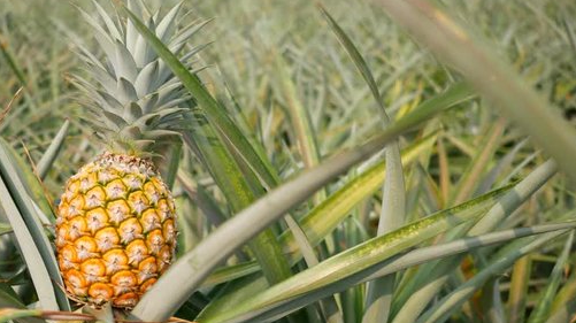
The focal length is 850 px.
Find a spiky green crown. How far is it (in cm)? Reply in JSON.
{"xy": [135, 79], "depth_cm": 84.1}
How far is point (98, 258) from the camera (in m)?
0.794
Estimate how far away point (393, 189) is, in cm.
81.3
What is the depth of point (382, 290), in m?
0.832
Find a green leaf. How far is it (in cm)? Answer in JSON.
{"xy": [327, 276], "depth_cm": 73.5}
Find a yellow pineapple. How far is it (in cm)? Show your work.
Location: (124, 172)
Edge pixels: (101, 306), (143, 5)
Size in pixels = sqrt((143 - 101)^2 + (306 - 5)^2) = 304 px
True size: about 29.2 cm
Depth = focal length * true size / size in pixels = 850 * 29.2 / 304 = 81.6 cm
